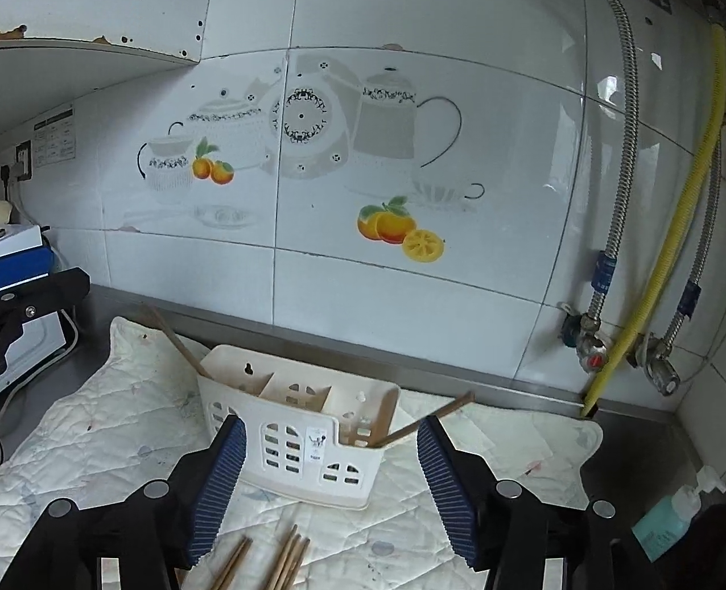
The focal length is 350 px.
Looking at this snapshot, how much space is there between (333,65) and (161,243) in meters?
0.342

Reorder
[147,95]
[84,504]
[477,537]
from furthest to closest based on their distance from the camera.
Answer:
[147,95], [84,504], [477,537]

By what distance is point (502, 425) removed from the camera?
40.2 centimetres

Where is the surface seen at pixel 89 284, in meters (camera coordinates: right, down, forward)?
(-0.138, -0.009, 0.138)

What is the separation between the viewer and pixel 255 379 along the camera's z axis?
1.177ft

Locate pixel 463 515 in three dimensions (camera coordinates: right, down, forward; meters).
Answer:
(0.027, 0.054, 0.073)

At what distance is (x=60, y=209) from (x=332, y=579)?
742mm

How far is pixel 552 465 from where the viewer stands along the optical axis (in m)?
0.404

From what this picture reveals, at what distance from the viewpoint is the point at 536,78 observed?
0.947ft

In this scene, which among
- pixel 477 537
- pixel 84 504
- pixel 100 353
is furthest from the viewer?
pixel 100 353

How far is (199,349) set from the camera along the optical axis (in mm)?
458

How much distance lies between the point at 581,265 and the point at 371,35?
13.55 inches

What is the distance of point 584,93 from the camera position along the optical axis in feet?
0.917

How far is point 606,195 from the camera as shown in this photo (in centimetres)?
31.5

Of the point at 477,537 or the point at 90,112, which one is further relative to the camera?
the point at 90,112

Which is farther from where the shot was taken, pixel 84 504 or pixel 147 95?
pixel 147 95

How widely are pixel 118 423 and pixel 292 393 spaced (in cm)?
27.0

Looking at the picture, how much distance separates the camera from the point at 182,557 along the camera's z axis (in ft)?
0.167

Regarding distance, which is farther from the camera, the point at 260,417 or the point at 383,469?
the point at 383,469

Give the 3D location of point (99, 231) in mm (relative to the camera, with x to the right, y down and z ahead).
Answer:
(-444, -124, 469)

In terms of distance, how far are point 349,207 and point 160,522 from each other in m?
0.364

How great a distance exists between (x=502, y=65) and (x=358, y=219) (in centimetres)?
24.5

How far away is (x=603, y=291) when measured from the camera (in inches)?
12.53
